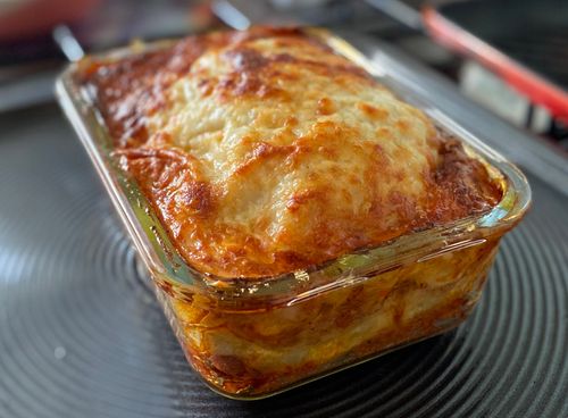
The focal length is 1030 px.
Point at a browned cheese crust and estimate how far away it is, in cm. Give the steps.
Pixel: (278, 150)
Edges: (98, 106), (493, 205)
Size in pixels = √((493 − 98)² + (205 − 106)²) = 407 px
True size ≈ 17.3 cm
Distance = focal length × true size ÷ size in pixels = 1030 × 17.3 ÷ 407 = 43.8 cm
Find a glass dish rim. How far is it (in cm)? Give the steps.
Pixel: (308, 276)
Edges: (103, 184), (516, 222)
Size in pixels = √((516 − 103)² + (222 − 184)²) = 415 px
True size ≈ 16.0 cm
Distance = focal length × true size ÷ size in pixels = 1030 × 16.0 ÷ 415 = 39.7 cm
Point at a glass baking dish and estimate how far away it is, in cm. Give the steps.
Pixel: (315, 295)
Edges: (141, 258), (482, 285)
Size in pixels = √((482 − 141)² + (285 − 258)²) = 342 px
True size ≈ 13.3 cm
Distance = focal length × true size ÷ size in pixels = 1030 × 13.3 ÷ 342 = 40.1 cm
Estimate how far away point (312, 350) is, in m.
0.40
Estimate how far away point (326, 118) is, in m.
0.44
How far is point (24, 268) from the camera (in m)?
0.50
